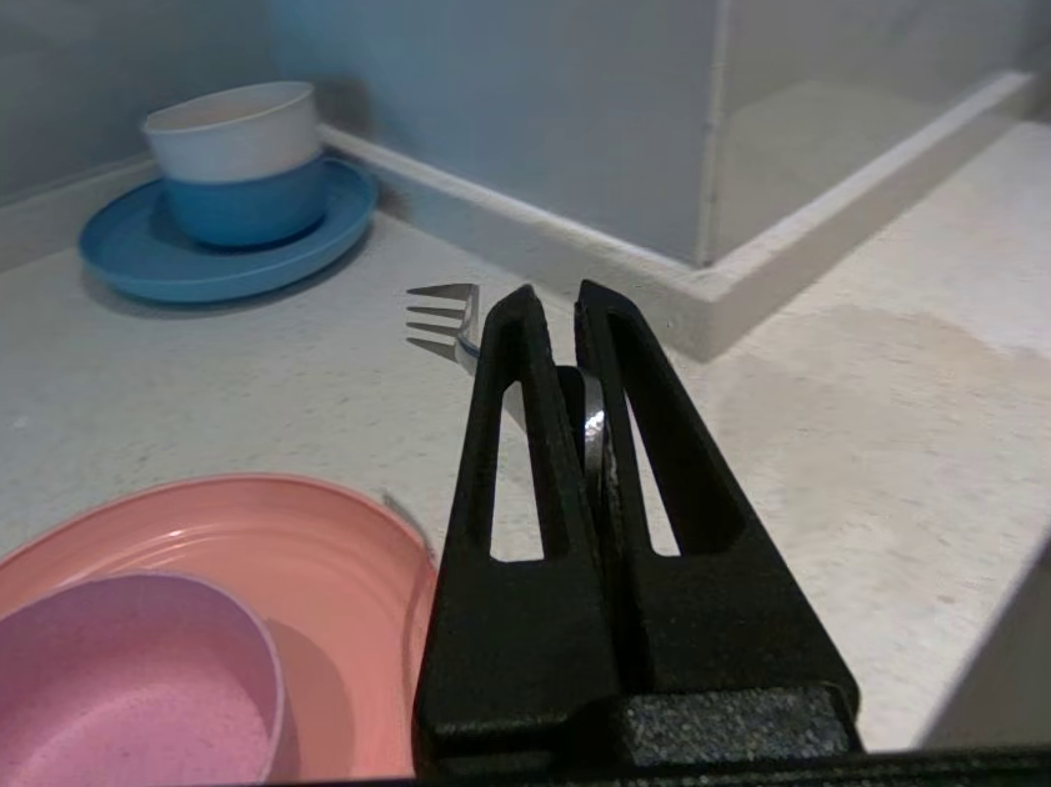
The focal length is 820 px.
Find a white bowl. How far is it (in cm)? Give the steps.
Pixel: (238, 135)
Endpoints: (151, 150), (316, 121)
Size in pixels = √((316 − 151)² + (150 − 121)²) = 168 px
Physical size ≈ 11.0 cm
Depth = focal length × physical size ÷ size in pixels = 820 × 11.0 ÷ 168 = 53.7 cm
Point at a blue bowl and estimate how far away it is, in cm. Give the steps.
Pixel: (243, 214)
Endpoints: (173, 217), (326, 194)
Size in pixels = √((326 − 173)² + (217 − 194)²) = 155 px
Physical size ≈ 10.7 cm
Depth = focal length × physical size ÷ size in pixels = 820 × 10.7 ÷ 155 = 56.6 cm
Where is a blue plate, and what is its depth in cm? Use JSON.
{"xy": [254, 266], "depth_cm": 56.3}
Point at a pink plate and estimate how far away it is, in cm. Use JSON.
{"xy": [283, 539], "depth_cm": 35.6}
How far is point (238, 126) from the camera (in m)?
0.527
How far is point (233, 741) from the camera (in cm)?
27.7
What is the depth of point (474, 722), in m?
0.069
